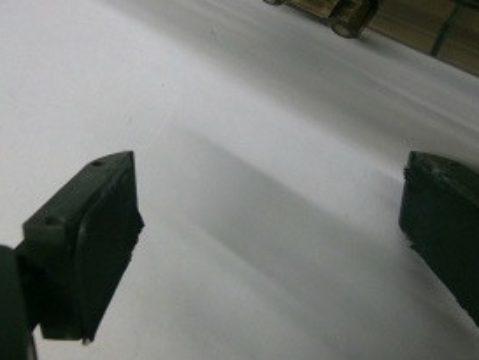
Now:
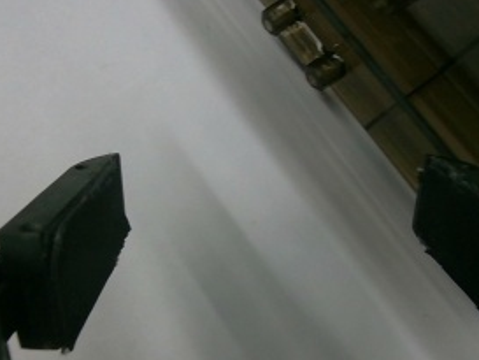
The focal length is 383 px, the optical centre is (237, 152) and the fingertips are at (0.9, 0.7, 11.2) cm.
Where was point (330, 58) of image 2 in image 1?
out of view
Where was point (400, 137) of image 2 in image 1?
out of view
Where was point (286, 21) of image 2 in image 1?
out of view
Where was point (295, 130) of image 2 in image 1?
[349, 94]
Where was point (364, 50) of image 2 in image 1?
out of view
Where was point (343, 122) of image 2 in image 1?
[400, 60]
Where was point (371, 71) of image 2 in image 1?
out of view
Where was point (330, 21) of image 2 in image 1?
out of view
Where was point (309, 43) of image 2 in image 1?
out of view
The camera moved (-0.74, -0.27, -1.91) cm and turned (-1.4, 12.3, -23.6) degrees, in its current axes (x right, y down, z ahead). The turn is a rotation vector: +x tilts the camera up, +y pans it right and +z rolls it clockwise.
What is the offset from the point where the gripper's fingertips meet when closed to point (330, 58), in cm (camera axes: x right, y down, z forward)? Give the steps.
In image 1: out of view, so can't triangulate
Depth by eye ≈ 12.7 cm
Right of the camera = (x − centre x) × depth / focal length = (330 − 237) × 12.7 / 383 = 3.1 cm
Down from the camera = (y − centre y) × depth / focal length = (58 − 152) × 12.7 / 383 = -3.1 cm
From the fingertips = (right, down, depth) − fingertips = (3.1, -3.1, 12.7) − (0.9, 0.7, 11.2) = (2.2, -3.8, 1.5) cm
Is that point where the fingertips would close? no
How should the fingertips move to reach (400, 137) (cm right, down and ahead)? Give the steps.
In image 1: out of view, so can't triangulate
Depth by eye ≈ 12.7 cm
Right of the camera = (x − centre x) × depth / focal length = (400 − 237) × 12.7 / 383 = 5.4 cm
Down from the camera = (y − centre y) × depth / focal length = (137 − 152) × 12.7 / 383 = -0.5 cm
From the fingertips = (right, down, depth) − fingertips = (5.4, -0.5, 12.7) − (0.9, 0.7, 11.2) = (4.5, -1.2, 1.5) cm
Is that point where the fingertips would close? no
